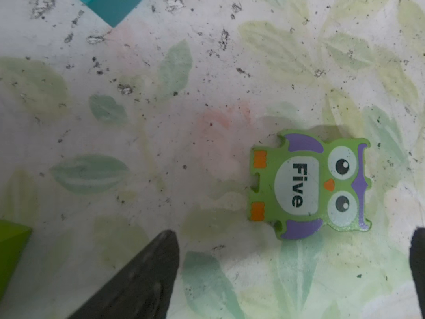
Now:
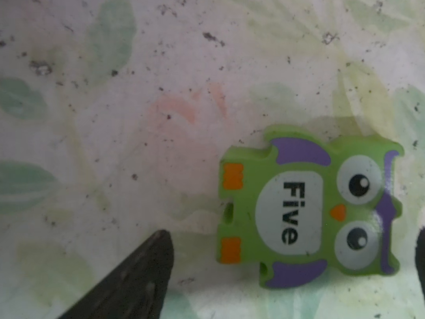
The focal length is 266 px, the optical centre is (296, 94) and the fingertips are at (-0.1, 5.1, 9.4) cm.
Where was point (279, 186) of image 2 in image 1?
[290, 166]
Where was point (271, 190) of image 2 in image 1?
[284, 169]
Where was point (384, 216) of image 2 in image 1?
[360, 188]
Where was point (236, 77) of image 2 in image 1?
[258, 98]
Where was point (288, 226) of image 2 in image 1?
[296, 194]
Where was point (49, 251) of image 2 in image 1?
[118, 223]
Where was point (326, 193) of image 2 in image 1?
[321, 171]
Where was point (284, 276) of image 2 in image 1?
[293, 231]
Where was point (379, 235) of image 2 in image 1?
[356, 201]
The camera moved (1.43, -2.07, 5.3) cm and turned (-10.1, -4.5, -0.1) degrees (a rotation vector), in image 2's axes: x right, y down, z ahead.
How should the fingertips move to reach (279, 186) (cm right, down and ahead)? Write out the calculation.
Same point in image 1: (290, 166)
Lens distortion: small
Without the rotation = (290, 166) rotated by (10.1, 4.5, 0.1) degrees = (311, 118)
Shift in y = 118 − 186 = -68 px
Pixels from centre = 118 − 94 = 24 px
Depth = (focal length × move down − pixels from centre × move ahead) ÷ shift = (266 × (-2.07) − 24 × 5.3) ÷ (-68) = (-550.62 − 127.2) ÷ (-68) = -677.82 ÷ (-68) = 10.0 cm
Right of the camera ≈ -0.6 cm
Down from the camera ≈ 3.2 cm
From the fingertips = (right, down, depth) − fingertips = (-0.6, 3.2, 10.0) − (-0.1, 5.1, 9.4) = (-0.5, -1.9, 0.6) cm
If I closed now, would that point be between the fingertips? maybe
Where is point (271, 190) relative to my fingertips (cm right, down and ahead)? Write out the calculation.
Same point in image 1: (284, 169)
Lens distortion: small
Without the rotation = (284, 169) rotated by (10.1, 4.5, 0.1) degrees = (305, 120)
Shift in y = 120 − 190 = -70 px
Pixels from centre = 120 − 94 = 26 px
Depth = (focal length × move down − pixels from centre × move ahead) ÷ shift = (266 × (-2.07) − 26 × 5.3) ÷ (-70) = (-550.62 − 137.8) ÷ (-70) = -688.42 ÷ (-70) = 9.8 cm
Right of the camera ≈ -0.9 cm
Down from the camera ≈ 3.3 cm
From the fingertips = (right, down, depth) − fingertips = (-0.9, 3.3, 9.8) − (-0.1, 5.1, 9.4) = (-0.8, -1.8, 0.4) cm
If I closed now, would that point be between the fingertips? maybe
